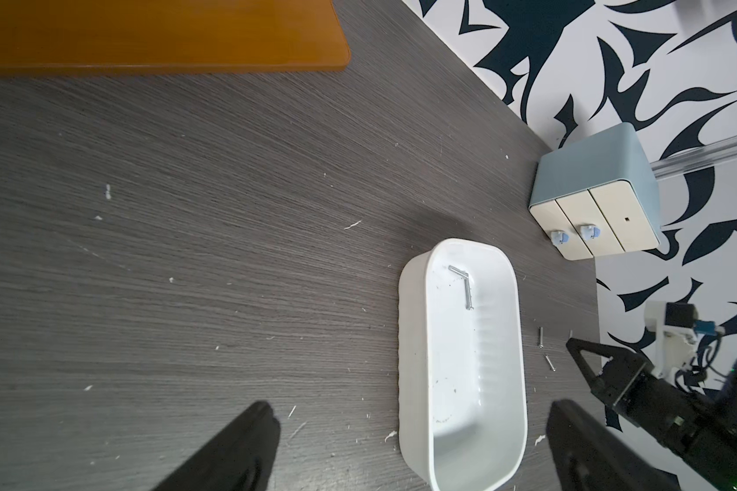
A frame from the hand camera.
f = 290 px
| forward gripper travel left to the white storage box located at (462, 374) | 212 mm. |
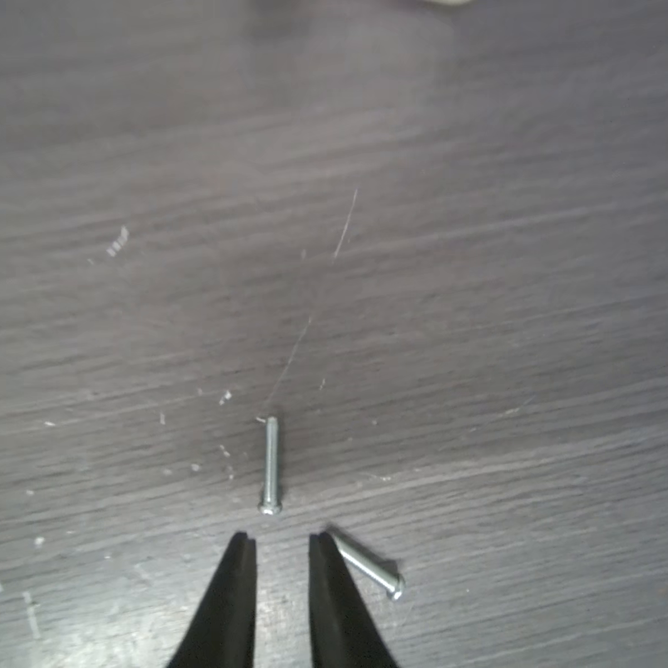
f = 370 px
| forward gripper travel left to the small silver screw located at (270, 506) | 39 mm. |
